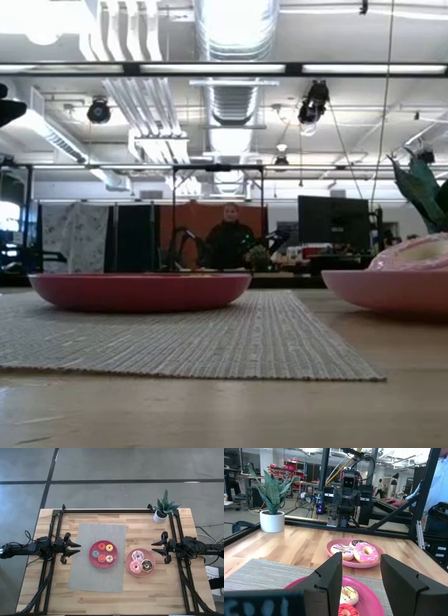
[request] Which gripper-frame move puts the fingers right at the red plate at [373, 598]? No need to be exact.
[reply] The fingertips need to go 35 mm to the right, 166 mm down and 140 mm forward.
